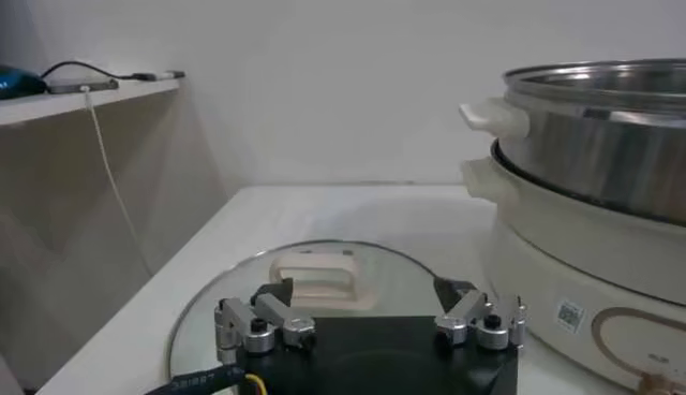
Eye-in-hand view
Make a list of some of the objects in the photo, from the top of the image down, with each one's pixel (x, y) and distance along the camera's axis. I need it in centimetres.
dark flat device: [68, 86]; 46.5 cm
stainless steel steamer pot: [611, 134]; 21.4 cm
glass pot lid: [332, 278]; 33.5 cm
white electric cooker: [602, 288]; 25.1 cm

